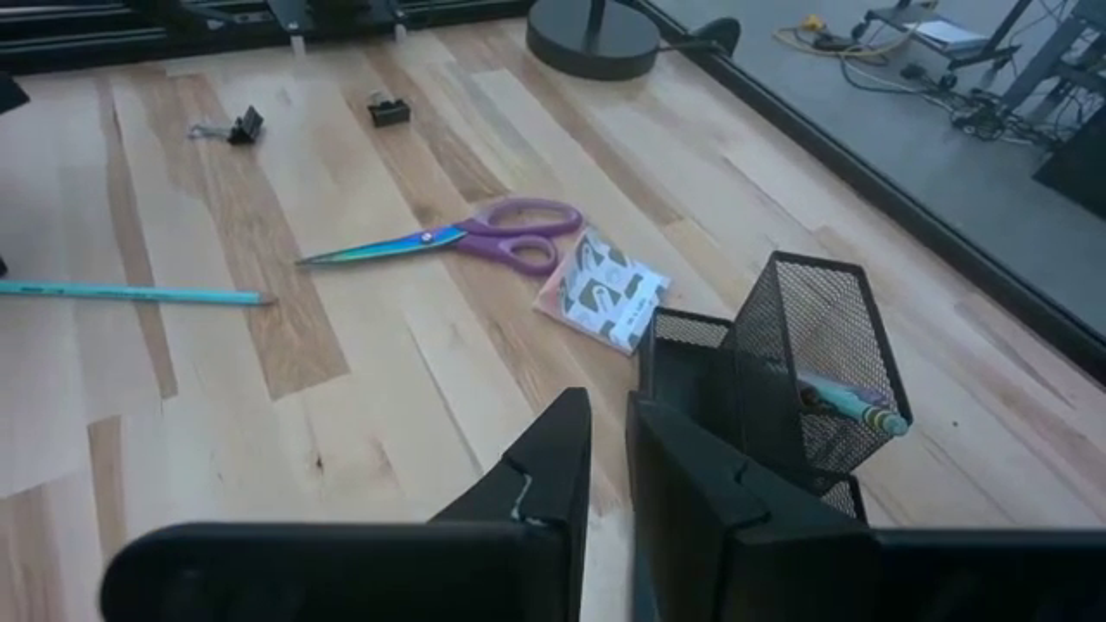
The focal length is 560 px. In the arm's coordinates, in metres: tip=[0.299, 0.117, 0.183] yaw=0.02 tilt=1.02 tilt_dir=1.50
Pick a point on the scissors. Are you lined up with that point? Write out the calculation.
Scissors: at (481, 239)
Going straight down, the gripper lands at: (514, 609)
Gap right in the picture ≈ -0.038 m
Gap up in the picture ≈ 0.248 m
Picture right, in the arm's axes = (cos(yaw), sin(yaw)) = (cos(0.02), sin(0.02)) = (1.000, 0.020)
Picture up, in the arm's axes = (-sin(yaw), cos(yaw)) = (-0.020, 1.000)
Move = gap right · picture right + gap up · picture up = -0.038 · (1.000, 0.020) + 0.248 · (-0.020, 1.000) = (-0.043, 0.247) m
Goal = tip + move = (0.299, 0.117) + (-0.043, 0.247) = (0.256, 0.364) m
Length of the move = √((-0.043)² + 0.247²) = 0.251 m
Lined up (within 0.02 m)? 0.251 ≥ 0.02, so no
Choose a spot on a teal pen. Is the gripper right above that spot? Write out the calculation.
Teal pen: at (18, 287)
Going straight down, the gripper lands at: (514, 609)
Gap right in the picture ≈ -0.315 m
Gap up in the picture ≈ 0.167 m
Picture right, in the arm's axes = (cos(yaw), sin(yaw)) = (cos(0.02), sin(0.02)) = (1.000, 0.020)
Picture up, in the arm's axes = (-sin(yaw), cos(yaw)) = (-0.020, 1.000)
Move = gap right · picture right + gap up · picture up = -0.315 · (1.000, 0.020) + 0.167 · (-0.020, 1.000) = (-0.318, 0.161) m
Goal = tip + move = (0.299, 0.117) + (-0.318, 0.161) = (-0.019, 0.278) m
Length of the move = √((-0.318)² + 0.161²) = 0.356 m
Lined up (within 0.02 m)? 0.356 ≥ 0.02, so no
